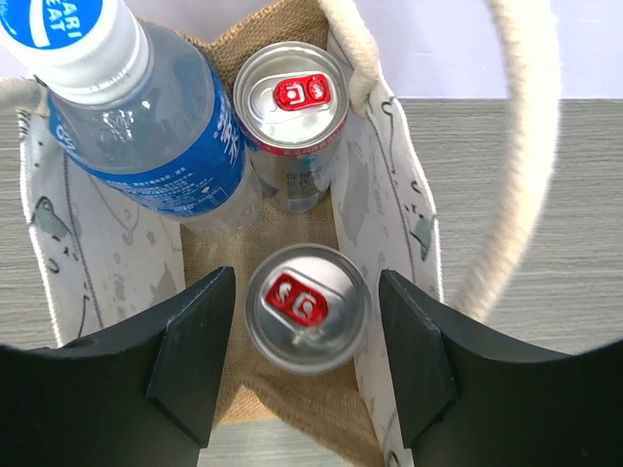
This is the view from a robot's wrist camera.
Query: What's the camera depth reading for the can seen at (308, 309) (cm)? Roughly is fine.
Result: 15
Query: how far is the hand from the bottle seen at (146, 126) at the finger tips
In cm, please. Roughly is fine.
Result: 8
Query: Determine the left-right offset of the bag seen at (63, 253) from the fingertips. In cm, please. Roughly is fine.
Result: left 9
